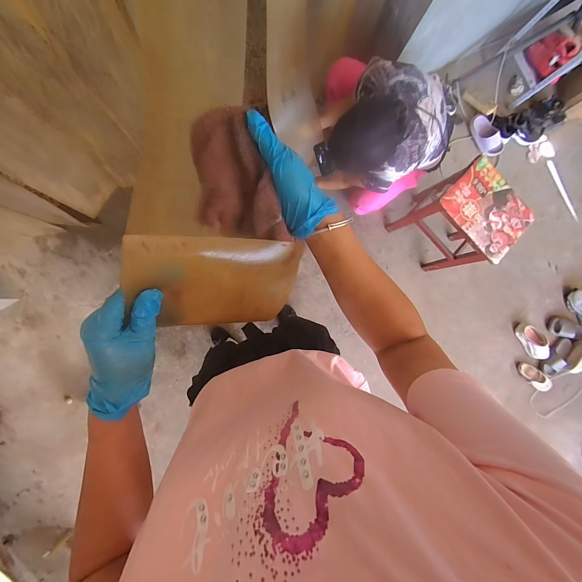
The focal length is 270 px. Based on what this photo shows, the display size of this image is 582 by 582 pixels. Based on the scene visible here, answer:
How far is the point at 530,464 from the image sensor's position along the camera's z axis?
0.187 m

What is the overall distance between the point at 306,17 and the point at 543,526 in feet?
4.231

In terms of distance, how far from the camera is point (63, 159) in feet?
3.107

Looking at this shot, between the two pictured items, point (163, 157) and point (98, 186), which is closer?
point (163, 157)

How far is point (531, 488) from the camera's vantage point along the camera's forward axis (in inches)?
6.84

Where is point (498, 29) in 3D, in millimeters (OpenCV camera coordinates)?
(1196, -1507, 1555)

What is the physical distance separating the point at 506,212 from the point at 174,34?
4.250 feet

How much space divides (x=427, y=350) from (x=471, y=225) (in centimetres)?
103.3

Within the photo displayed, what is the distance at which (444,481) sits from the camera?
0.189 m

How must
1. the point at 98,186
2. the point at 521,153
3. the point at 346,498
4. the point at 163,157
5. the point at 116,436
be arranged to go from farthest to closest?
the point at 521,153 > the point at 98,186 > the point at 163,157 > the point at 116,436 > the point at 346,498

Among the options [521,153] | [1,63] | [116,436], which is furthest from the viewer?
[521,153]

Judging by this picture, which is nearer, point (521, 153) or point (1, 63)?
point (1, 63)

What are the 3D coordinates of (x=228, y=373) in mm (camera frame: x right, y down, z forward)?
(-93, 124, 406)

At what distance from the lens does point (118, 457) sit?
286 mm

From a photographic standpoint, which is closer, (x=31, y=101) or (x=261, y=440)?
(x=261, y=440)

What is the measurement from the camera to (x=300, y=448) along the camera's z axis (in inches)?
9.09

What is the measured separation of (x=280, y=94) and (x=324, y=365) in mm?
1085

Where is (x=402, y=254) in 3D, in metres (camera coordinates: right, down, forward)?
(0.626, -0.203, 1.520)

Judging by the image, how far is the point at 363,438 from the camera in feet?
0.765

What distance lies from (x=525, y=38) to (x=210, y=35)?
72.44 inches

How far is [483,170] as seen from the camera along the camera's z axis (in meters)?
1.093

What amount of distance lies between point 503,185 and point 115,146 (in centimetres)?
153.0

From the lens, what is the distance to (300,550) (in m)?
0.177
